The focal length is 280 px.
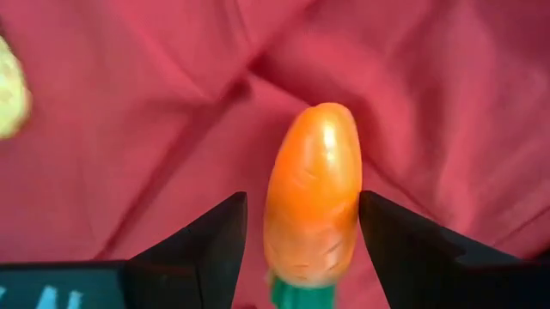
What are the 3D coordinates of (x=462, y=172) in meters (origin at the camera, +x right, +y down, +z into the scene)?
(0.073, 0.007, 0.111)

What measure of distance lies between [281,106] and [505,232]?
0.110 m

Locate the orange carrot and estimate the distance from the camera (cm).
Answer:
(314,193), 9.7 cm

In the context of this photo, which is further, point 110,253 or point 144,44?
point 110,253

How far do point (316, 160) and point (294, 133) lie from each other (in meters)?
0.013

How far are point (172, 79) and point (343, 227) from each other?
82mm

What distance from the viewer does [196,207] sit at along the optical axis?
5.41 inches

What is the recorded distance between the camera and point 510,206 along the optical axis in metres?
0.113

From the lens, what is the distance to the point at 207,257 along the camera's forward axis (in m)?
0.063

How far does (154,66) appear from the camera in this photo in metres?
0.102

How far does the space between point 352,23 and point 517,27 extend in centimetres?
5.4

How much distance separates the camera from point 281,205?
10.3cm

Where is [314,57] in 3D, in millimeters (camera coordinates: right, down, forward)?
(13, -36, 104)

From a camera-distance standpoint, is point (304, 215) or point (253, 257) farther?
point (253, 257)

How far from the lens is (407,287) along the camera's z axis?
73 mm

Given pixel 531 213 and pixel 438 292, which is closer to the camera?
pixel 438 292

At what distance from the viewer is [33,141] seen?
146mm

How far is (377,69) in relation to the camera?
0.103 meters
